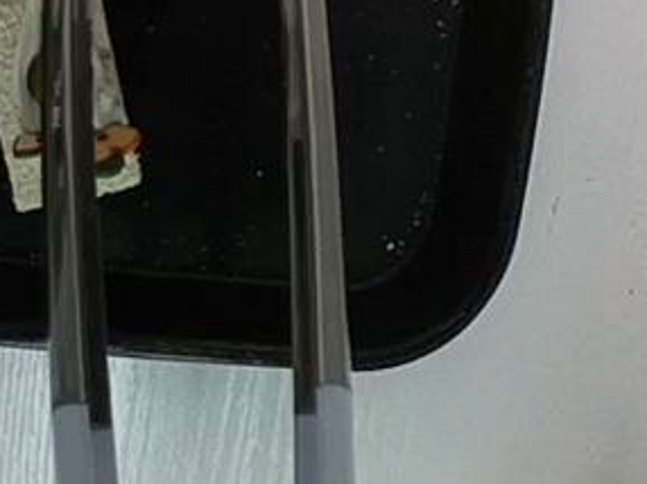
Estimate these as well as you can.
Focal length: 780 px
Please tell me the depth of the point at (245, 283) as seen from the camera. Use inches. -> ~7.9 in
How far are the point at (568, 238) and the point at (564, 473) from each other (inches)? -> ~3.2 in
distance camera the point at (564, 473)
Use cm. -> ~24.7 cm
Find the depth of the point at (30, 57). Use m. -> ~0.142 m
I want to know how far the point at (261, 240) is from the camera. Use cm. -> ~20.2 cm
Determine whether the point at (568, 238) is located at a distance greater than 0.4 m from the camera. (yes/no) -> no
